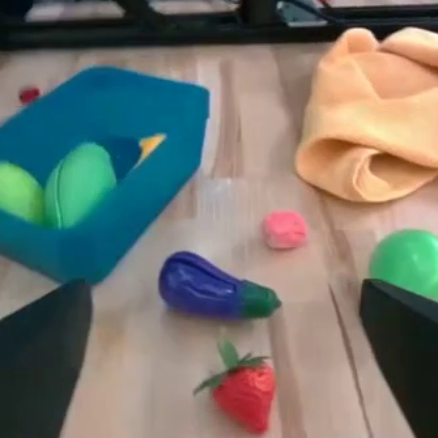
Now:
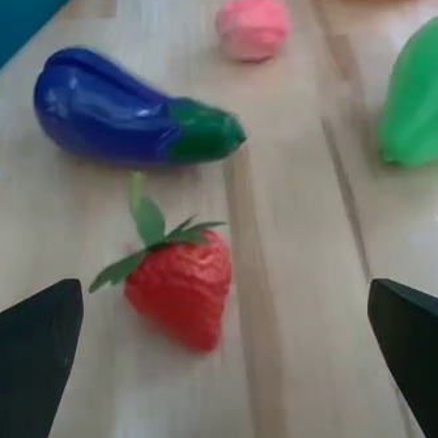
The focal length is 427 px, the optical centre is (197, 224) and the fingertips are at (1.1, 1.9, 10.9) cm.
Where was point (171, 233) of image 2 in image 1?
[241, 361]
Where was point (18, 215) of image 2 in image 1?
[144, 347]
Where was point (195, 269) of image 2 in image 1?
[255, 383]
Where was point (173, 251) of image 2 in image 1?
[243, 372]
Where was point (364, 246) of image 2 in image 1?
[357, 375]
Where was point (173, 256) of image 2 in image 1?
[243, 375]
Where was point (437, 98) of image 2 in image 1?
[396, 281]
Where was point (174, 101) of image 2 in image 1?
[240, 283]
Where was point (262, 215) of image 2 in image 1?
[292, 351]
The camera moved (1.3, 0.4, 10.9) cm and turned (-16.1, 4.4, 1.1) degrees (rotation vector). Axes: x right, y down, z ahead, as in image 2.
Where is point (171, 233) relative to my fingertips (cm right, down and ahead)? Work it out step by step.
In image 1: (241, 361)
Lens distortion: small
Without the rotation = (241, 361) rotated by (16.1, -4.4, -1.1) degrees = (208, 236)
Shift in x = 208 − 171 = 37 px
Pixels from centre = 208 − 197 = 11 px
Depth = (focal length × move right − pixels from centre × move ahead) / shift = (427 × 1.3 − 11 × 10.9) / 37 = (555.1 − 119.9) / 37 = 435.2 / 37 = 11.8 cm
Right of the camera = (x − centre x) × depth / focal length = (171 − 197) × 11.8 / 427 = -0.7 cm
Down from the camera = (y − centre y) × depth / focal length = (233 − 224) × 11.8 / 427 = 0.2 cm
From the fingertips = (right, down, depth) − fingertips = (-0.7, 0.2, 11.8) − (1.1, 1.9, 10.9) = (-1.8, -1.7, 0.9) cm
Between the fingers? maybe
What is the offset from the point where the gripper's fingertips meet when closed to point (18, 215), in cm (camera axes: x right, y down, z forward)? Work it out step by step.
In image 1: (144, 347)
Lens distortion: small
Without the rotation = (144, 347) rotated by (16.1, -4.4, -1.1) degrees = (114, 226)
Shift in x = 114 − 18 = 96 px
Pixels from centre = 114 − 197 = -83 px
Depth = (focal length × move right − pixels from centre × move ahead) / shift = (427 × 1.3 − (-83) × 10.9) / 96 = (555.1 − (-904.7)) / 96 = 1459.8 / 96 = 15.2 cm
Right of the camera = (x − centre x) × depth / focal length = (18 − 197) × 15.2 / 427 = -6.4 cm
Down from the camera = (y − centre y) × depth / focal length = (215 − 224) × 15.2 / 427 = -0.3 cm
From the fingertips = (right, down, depth) − fingertips = (-6.4, -0.3, 15.2) − (1.1, 1.9, 10.9) = (-7.5, -2.2, 4.3) cm
Between the fingers? no
